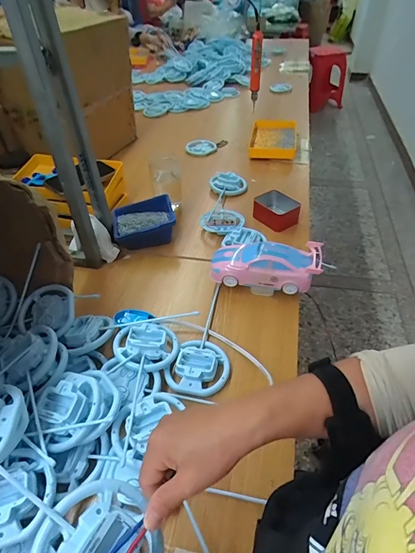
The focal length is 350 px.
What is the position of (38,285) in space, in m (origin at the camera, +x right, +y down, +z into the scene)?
(-0.292, 0.016, 0.608)

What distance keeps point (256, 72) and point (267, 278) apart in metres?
0.632

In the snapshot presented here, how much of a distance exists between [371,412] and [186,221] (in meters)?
0.646

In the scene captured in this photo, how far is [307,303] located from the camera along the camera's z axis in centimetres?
147.3

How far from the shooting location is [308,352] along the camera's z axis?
1.369 metres

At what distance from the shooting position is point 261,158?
959 mm

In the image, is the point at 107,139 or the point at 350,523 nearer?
the point at 350,523

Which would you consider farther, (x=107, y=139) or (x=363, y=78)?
(x=363, y=78)

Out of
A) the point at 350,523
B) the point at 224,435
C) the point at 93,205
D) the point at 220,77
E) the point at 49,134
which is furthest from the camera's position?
the point at 220,77

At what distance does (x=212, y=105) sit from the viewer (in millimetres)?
1260

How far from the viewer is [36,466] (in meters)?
0.417

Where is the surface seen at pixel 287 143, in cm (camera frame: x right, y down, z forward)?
(21.1, -35.1, 93.2)

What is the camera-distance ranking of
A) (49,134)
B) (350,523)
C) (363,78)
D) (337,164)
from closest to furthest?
(350,523)
(49,134)
(363,78)
(337,164)

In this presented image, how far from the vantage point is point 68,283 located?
61.0cm

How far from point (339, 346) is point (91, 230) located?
42.69 inches

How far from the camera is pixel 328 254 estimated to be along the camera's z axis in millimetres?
1638

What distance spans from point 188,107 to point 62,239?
72.6cm

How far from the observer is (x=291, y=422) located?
28.8cm

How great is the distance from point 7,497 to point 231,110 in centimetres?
126.1

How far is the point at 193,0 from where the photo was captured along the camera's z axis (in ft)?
5.280

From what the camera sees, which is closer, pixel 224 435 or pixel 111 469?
pixel 224 435

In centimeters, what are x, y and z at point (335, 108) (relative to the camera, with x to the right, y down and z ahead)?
(64.5, -84.6, 178.4)

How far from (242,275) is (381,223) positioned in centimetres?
132.4
